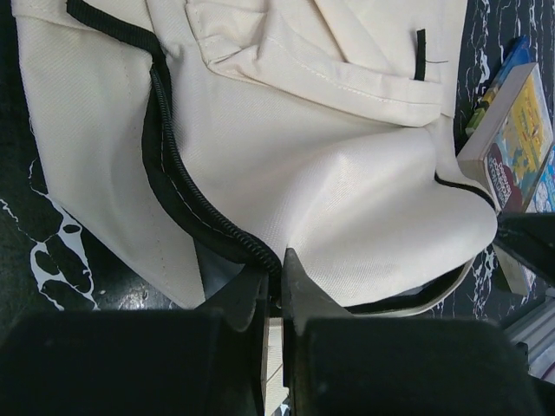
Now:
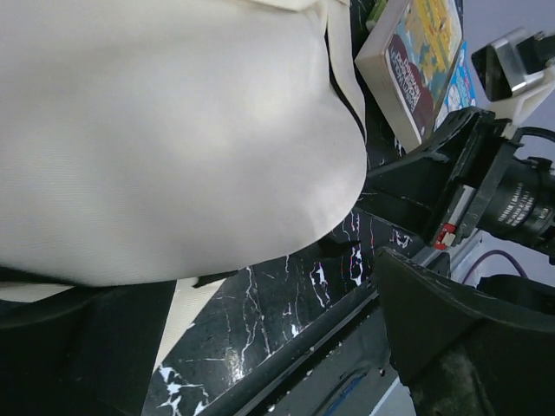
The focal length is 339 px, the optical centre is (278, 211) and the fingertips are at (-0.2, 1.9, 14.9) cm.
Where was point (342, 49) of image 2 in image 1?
[448, 151]
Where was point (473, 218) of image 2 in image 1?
out of view
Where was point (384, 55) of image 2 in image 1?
[483, 160]
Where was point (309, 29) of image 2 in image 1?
[428, 136]
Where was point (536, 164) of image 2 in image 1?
out of view
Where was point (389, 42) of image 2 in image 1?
[488, 150]
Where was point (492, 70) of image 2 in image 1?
out of view
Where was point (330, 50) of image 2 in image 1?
[438, 152]
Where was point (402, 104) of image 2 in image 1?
[495, 201]
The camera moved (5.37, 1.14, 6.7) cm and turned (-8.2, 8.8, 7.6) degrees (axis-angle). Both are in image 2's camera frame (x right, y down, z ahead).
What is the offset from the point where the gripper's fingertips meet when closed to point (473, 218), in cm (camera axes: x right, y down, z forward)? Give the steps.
Match in image 1: out of view, so can't triangulate
Depth by eye ~ 23.3 cm
Right of the camera = (x - centre x) * depth / focal length = (473 - 278) * 23.3 / 339 = 13.4 cm
Down from the camera = (y - centre y) * depth / focal length = (218 - 211) * 23.3 / 339 = 0.5 cm
Offset = (right, down, depth) - fingertips = (13.4, 0.5, 23.3) - (-0.2, 1.9, 14.9) = (13.6, -1.4, 8.4) cm
Between the fingers? no
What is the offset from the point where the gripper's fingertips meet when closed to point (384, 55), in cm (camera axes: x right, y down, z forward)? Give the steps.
Match in image 1: (483, 160)
Lens distortion: small
Without the rotation = (483, 160) rotated by (8.2, -8.8, -7.6) degrees = (412, 92)
Disparity in y = 92 - 55 = 37 px
Pixels from centre = 92 - 211 = -119 px
Depth = (focal length * move down - pixels from centre * move ahead) / disparity = (339 * 1.14 - (-119) * 6.7) / 37 = (386.46 - (-797.3)) / 37 = 1183.76 / 37 = 32.0 cm
Right of the camera ~ 10.1 cm
Down from the camera ~ -14.8 cm
Offset = (right, down, depth) - fingertips = (10.1, -14.8, 32.0) - (-0.2, 1.9, 14.9) = (10.3, -16.7, 17.1) cm
Between the fingers? no
